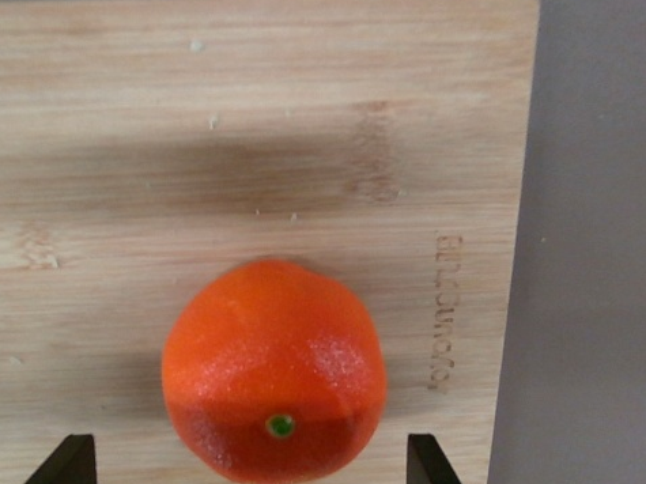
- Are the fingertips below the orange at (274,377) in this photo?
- yes
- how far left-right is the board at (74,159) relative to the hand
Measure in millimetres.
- 63 mm to the left
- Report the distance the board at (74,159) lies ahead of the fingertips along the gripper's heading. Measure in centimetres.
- approx. 2.6 cm
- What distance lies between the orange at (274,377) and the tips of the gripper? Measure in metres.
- approx. 0.029 m
